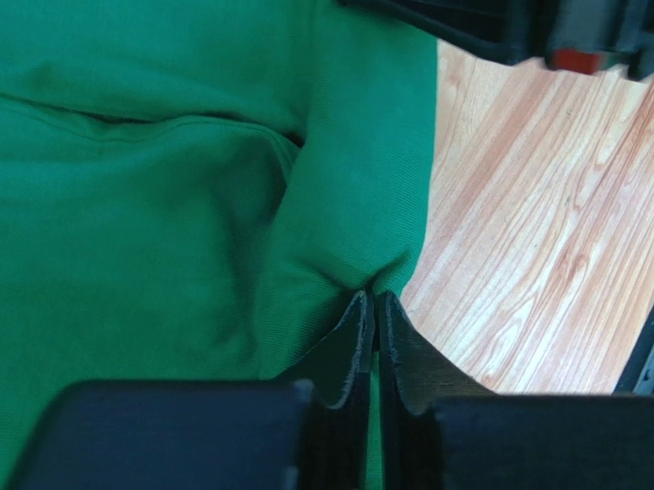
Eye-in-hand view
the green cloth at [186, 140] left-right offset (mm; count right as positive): -61
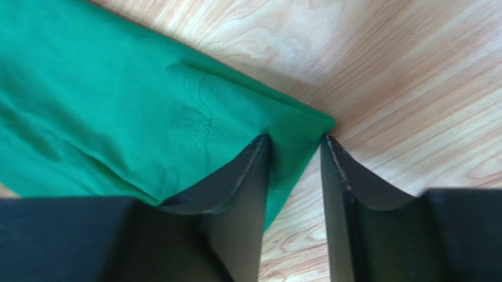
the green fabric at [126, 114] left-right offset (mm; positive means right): -107
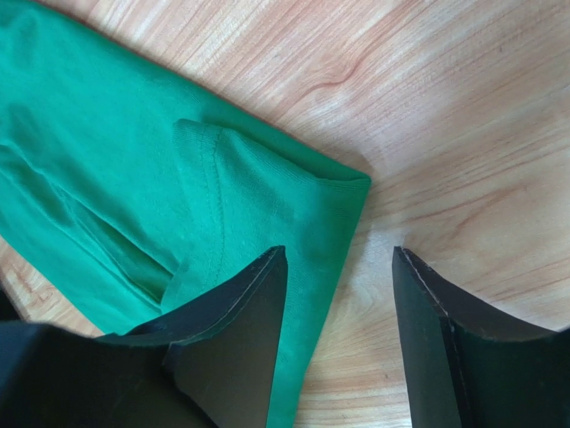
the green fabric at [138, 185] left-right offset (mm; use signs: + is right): -114
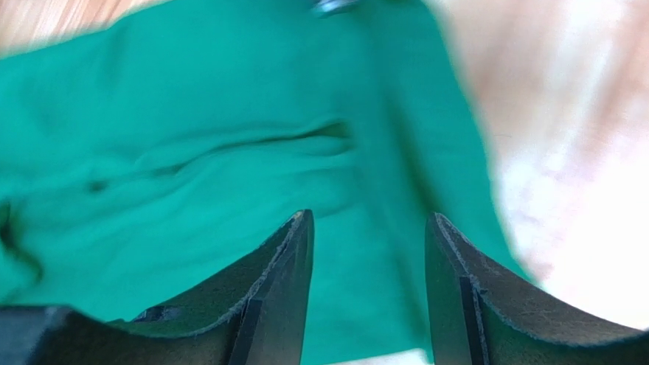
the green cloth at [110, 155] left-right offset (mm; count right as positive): -152
